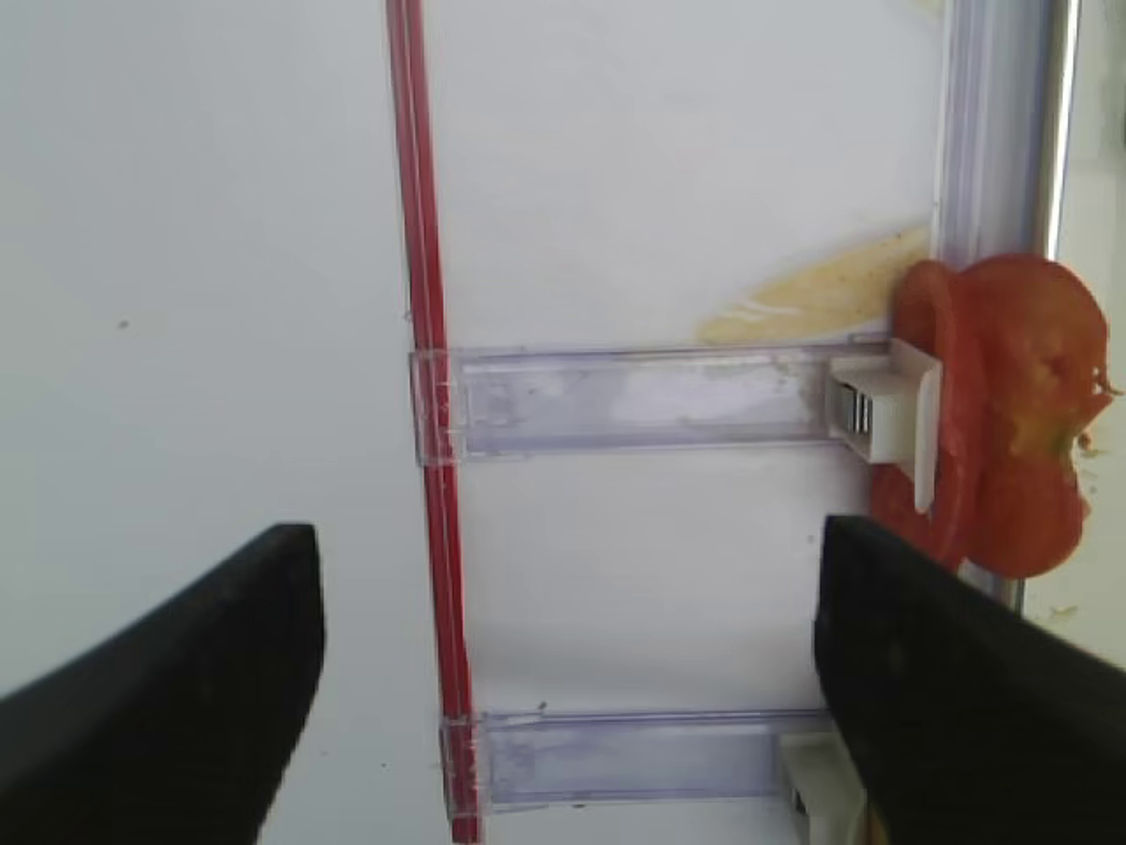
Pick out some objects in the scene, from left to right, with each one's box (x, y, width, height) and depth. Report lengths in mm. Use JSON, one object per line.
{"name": "clear plastic strip", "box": [413, 342, 474, 123], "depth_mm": 285}
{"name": "clear plastic strip", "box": [472, 711, 358, 101], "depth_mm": 318}
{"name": "white plastic clip", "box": [779, 732, 87, 113], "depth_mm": 284}
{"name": "white plastic clip", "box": [825, 340, 118, 174], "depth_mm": 237}
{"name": "red tomato", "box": [871, 261, 112, 308], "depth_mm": 246}
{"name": "clear plastic strip", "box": [934, 0, 118, 268], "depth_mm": 264}
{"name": "red tomato", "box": [959, 255, 156, 322], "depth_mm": 227}

